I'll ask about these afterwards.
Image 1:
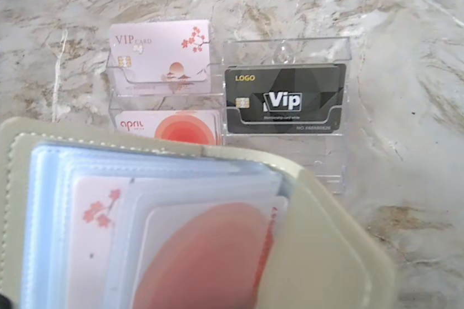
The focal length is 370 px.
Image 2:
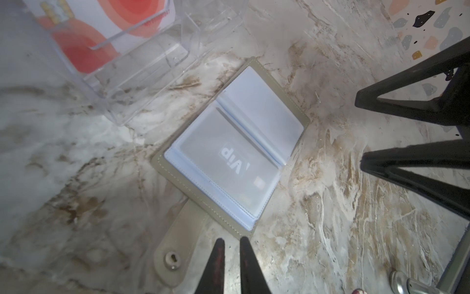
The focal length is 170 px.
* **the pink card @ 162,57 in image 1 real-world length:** 0.090m
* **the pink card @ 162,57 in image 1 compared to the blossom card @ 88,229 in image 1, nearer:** the blossom card
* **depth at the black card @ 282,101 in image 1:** 0.305m
